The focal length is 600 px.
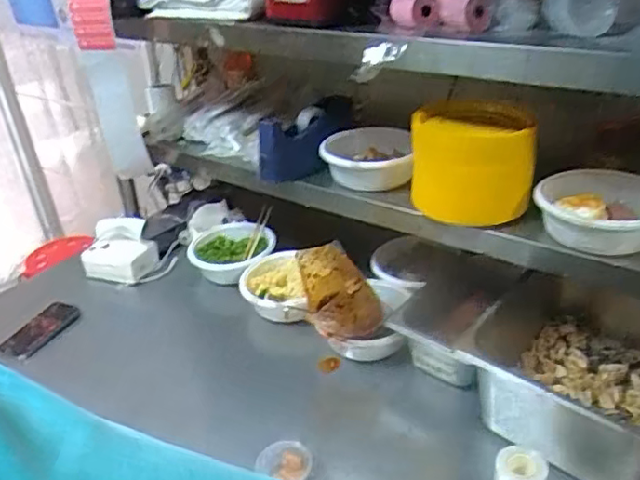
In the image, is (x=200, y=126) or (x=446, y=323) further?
(x=200, y=126)

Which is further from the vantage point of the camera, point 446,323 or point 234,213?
point 234,213

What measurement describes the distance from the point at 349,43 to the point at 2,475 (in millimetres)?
710

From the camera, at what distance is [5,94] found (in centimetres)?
248.1

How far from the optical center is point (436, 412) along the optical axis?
0.946 m

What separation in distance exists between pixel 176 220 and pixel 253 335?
0.495 meters

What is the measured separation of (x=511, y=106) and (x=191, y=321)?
30.33 inches

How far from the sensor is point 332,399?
1.066 m

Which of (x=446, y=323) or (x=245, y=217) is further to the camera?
(x=245, y=217)

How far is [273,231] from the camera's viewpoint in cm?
129.3

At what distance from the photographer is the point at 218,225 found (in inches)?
52.51

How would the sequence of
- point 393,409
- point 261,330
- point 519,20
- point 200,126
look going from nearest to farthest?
point 519,20 → point 393,409 → point 261,330 → point 200,126

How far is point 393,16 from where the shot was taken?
2.738 feet

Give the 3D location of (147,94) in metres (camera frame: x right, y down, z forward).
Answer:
(-0.383, -0.324, 1.349)

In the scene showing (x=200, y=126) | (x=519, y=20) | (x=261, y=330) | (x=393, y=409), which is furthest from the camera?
(x=200, y=126)

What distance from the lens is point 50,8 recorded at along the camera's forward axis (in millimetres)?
1923

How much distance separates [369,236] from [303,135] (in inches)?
9.91

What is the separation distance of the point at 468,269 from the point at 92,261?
0.769m

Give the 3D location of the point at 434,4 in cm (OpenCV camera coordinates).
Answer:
(15.0, -30.8, 77.8)

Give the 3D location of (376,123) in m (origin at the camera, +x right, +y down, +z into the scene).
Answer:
(0.108, -0.223, 1.145)

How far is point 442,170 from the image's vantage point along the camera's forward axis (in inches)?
34.93

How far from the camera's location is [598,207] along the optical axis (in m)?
0.772

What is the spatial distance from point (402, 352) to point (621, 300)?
36.7cm
